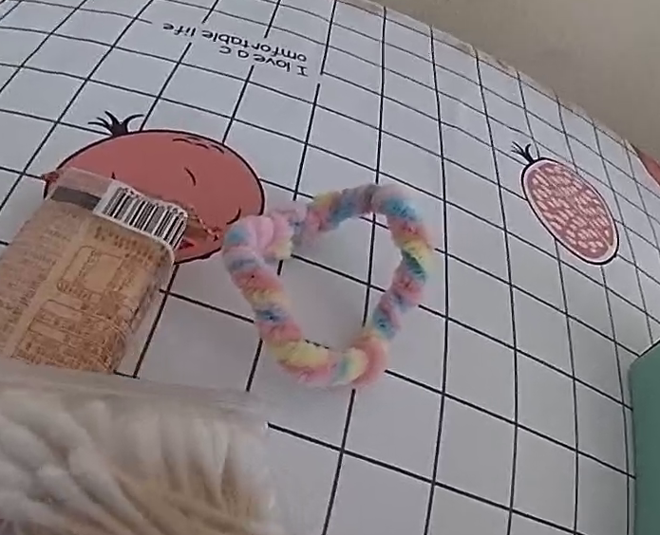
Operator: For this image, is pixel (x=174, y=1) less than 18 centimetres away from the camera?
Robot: No
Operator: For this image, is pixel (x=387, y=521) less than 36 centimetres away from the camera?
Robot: Yes
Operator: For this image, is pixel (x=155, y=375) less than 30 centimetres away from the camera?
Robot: Yes
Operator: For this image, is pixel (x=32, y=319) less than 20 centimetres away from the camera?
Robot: Yes
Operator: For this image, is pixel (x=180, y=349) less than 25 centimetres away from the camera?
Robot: Yes
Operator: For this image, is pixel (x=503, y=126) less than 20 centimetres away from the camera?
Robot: No
